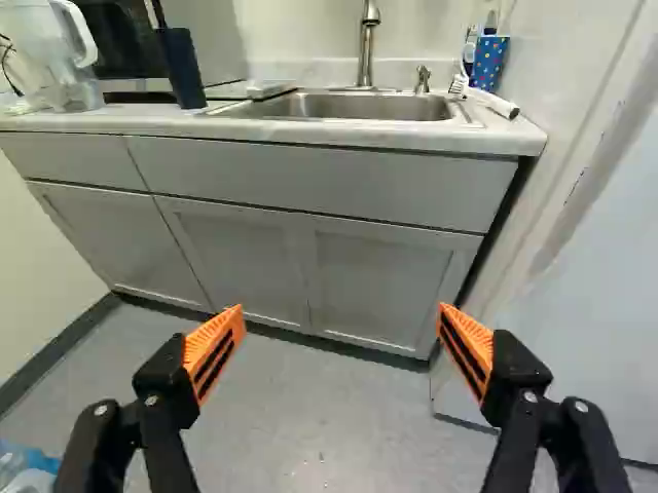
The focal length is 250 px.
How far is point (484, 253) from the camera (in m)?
0.600
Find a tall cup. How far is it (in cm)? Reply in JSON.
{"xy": [181, 67], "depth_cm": 57.8}
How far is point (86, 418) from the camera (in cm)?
9.5
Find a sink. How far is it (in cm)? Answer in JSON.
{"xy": [371, 105], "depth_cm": 83.6}
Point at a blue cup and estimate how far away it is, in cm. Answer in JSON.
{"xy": [488, 65], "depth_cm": 68.6}
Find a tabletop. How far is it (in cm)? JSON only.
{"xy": [339, 133], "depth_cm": 47.8}
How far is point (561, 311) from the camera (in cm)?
44.0
